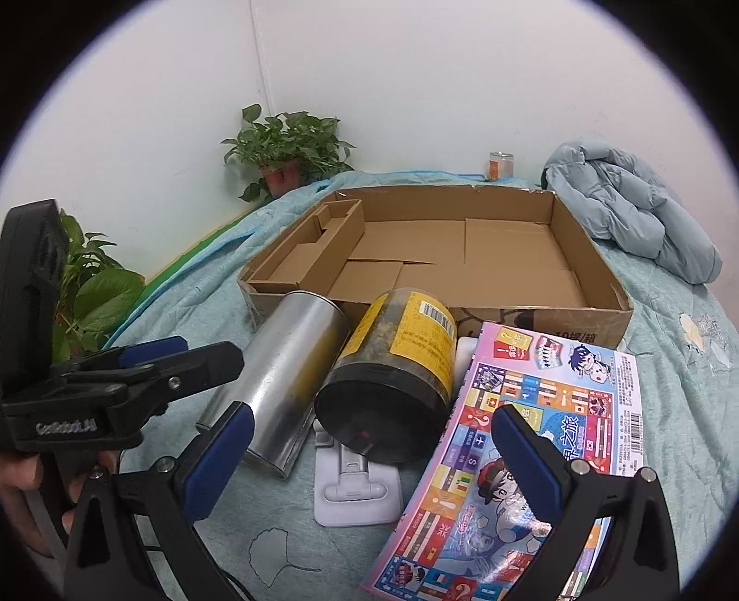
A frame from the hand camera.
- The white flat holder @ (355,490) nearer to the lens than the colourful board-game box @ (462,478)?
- no
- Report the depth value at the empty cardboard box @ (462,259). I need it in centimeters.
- 41.3cm
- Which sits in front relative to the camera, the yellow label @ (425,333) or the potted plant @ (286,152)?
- the yellow label
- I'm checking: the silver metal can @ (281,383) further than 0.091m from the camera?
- yes
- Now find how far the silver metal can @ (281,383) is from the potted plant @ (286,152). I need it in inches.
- 32.0in
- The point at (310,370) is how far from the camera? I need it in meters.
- 0.229m
